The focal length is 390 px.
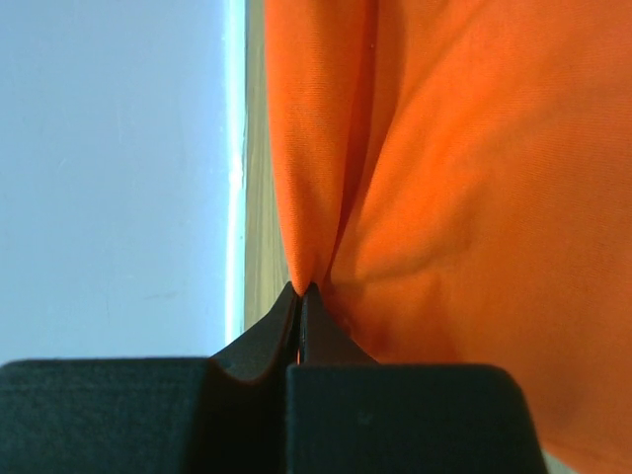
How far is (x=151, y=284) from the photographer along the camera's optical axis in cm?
34.7

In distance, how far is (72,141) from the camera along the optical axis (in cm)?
28.0

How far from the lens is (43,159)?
27.2 centimetres

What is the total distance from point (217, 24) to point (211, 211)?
0.521 feet

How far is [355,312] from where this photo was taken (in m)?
0.158

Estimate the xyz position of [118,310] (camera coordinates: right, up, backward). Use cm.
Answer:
(-17.6, -6.0, -33.7)

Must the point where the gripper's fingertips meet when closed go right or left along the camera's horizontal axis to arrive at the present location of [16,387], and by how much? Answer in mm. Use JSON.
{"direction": "left", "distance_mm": 20}

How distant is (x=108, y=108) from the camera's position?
0.286 metres

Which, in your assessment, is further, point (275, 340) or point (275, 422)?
point (275, 340)

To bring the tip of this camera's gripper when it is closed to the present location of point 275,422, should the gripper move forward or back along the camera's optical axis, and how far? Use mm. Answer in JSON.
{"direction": "back", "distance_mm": 94}

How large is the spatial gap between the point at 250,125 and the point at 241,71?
0.045 m

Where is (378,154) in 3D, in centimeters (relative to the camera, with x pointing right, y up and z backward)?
(2.4, 3.5, -15.4)

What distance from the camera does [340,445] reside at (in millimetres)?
29

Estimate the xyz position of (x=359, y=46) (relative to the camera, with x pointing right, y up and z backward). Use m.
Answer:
(0.016, 0.075, -0.146)

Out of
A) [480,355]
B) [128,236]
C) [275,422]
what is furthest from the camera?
[128,236]

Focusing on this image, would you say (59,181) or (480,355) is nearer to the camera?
(480,355)

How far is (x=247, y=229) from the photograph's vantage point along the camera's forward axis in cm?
33.3

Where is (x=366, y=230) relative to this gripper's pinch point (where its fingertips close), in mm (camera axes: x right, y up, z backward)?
(25, 21, -5)

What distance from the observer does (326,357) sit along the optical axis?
78mm

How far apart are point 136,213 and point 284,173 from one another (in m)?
0.228

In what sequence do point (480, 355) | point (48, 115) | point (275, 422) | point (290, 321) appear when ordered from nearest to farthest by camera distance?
point (275, 422) → point (290, 321) → point (480, 355) → point (48, 115)

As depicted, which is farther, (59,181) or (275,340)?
(59,181)

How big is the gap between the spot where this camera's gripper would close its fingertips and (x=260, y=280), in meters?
0.183

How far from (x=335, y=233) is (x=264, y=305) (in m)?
0.191

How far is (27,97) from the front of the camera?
257mm

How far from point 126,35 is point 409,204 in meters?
0.260

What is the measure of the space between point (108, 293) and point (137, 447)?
342 mm
